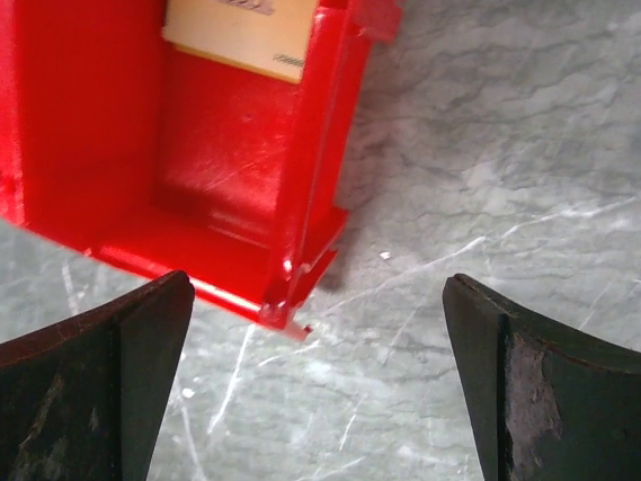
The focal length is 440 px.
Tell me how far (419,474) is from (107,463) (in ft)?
0.69

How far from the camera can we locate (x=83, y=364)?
0.285ft

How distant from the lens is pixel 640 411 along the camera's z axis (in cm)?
5.5

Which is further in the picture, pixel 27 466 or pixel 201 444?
pixel 201 444

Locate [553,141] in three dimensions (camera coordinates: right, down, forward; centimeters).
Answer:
(9.5, -4.0, 17.5)

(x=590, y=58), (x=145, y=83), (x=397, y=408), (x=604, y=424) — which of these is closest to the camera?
(x=604, y=424)

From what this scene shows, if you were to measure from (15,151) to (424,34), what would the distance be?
0.16m

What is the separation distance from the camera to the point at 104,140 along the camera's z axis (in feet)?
0.64

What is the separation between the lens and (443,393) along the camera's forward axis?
9.18 inches

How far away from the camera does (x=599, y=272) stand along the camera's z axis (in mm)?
186

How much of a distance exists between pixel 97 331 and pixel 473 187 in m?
0.16

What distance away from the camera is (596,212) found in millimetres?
179

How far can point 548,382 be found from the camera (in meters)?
0.08

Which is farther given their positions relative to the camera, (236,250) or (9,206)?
(236,250)

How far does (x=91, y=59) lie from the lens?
6.87 inches

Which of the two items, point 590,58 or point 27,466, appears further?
point 590,58

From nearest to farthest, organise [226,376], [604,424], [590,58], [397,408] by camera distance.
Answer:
[604,424], [590,58], [397,408], [226,376]

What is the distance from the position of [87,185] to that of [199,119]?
0.202 ft

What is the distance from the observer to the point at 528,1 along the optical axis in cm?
16.1

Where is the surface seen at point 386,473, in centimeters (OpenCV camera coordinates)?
(4.0, 13.9, 26.5)

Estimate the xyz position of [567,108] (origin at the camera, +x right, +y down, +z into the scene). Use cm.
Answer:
(9.7, -5.2, 16.9)

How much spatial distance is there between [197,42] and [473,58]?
4.75 inches

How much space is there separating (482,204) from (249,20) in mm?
128
